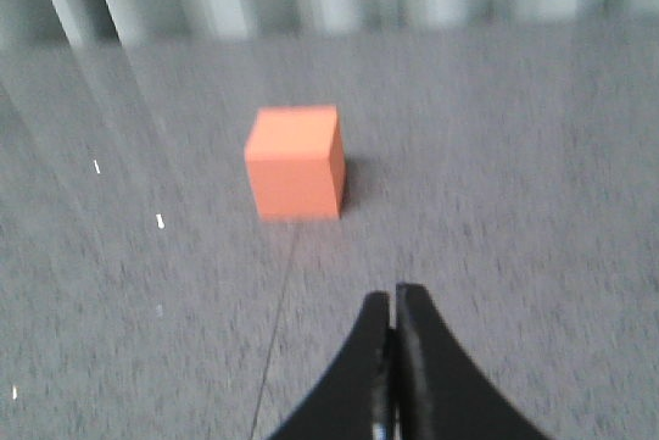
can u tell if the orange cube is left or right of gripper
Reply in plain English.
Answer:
Confirmed: left.
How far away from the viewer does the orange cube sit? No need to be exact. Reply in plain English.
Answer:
The camera is 421 millimeters from the orange cube.
